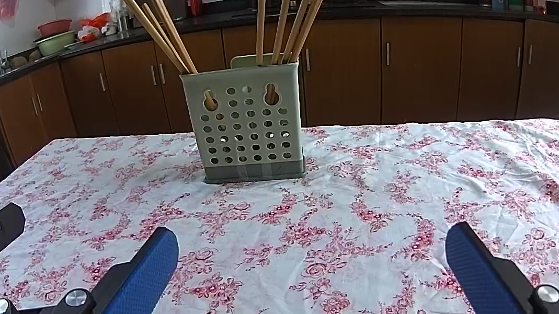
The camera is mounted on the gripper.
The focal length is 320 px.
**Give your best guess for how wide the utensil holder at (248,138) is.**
Close to 12.8 centimetres.

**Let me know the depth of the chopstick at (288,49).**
Roughly 33.2 centimetres from the viewpoint.

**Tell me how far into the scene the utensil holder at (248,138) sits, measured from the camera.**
Depth: 37.6 centimetres.

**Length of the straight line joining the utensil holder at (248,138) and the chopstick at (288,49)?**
About 11.6 centimetres.

